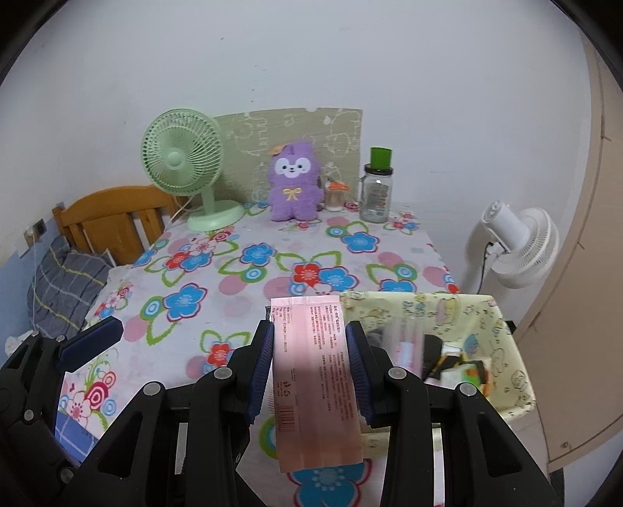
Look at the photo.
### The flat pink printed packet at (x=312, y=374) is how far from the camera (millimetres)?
104 millimetres

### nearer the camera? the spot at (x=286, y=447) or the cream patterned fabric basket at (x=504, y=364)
the spot at (x=286, y=447)

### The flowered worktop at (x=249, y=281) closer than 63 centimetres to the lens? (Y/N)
Y

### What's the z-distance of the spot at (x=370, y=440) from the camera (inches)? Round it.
5 inches

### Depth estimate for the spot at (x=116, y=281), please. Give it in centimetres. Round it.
56 centimetres

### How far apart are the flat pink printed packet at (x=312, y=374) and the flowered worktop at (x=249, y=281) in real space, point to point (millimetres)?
331 millimetres

